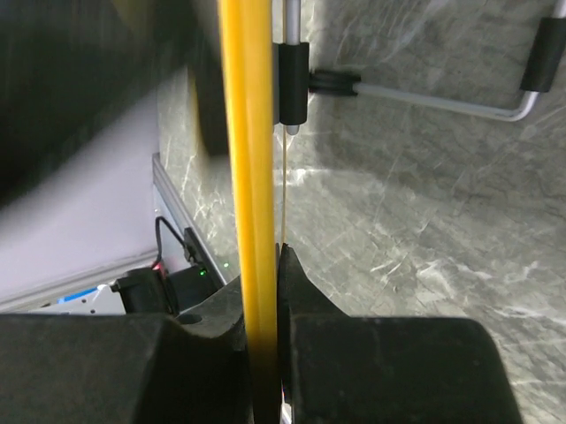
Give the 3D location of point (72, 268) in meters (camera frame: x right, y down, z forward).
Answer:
(-0.489, 0.132, 0.774)

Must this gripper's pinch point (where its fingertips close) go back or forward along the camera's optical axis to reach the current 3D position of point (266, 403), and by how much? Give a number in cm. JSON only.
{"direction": "back", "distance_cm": 7.2}

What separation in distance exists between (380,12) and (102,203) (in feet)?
2.242

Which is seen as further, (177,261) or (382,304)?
(177,261)

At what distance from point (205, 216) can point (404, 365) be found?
516 mm

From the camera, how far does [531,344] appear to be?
16.8cm

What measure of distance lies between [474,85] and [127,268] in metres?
0.826

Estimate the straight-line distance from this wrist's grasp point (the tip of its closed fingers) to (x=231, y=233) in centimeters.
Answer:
31.8

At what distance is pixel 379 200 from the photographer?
22.8cm

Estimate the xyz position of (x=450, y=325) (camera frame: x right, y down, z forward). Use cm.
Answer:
(1.5, 1.1, 3.3)

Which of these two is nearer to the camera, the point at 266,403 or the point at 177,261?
the point at 266,403

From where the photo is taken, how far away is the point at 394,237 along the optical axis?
0.224 metres

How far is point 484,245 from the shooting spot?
176 millimetres

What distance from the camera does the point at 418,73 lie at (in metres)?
0.183

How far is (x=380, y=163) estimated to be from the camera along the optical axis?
219mm

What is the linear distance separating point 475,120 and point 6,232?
77.9cm

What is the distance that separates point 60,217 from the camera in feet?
2.225

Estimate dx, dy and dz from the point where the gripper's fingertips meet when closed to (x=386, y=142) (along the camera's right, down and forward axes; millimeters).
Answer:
(64, -60, 62)

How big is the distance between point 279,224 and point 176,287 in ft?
0.833

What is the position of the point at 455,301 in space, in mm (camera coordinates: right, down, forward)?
(95, 52, 198)

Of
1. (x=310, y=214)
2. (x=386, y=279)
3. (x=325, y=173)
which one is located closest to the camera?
(x=386, y=279)

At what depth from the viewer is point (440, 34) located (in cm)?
16.8

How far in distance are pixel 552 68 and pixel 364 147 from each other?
0.109 meters

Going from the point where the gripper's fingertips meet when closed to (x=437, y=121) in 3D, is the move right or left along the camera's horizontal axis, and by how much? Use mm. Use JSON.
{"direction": "right", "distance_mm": 82}

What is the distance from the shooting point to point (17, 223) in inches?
25.12

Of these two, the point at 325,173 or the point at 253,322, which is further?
the point at 325,173

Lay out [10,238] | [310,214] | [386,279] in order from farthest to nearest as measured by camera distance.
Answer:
1. [10,238]
2. [310,214]
3. [386,279]
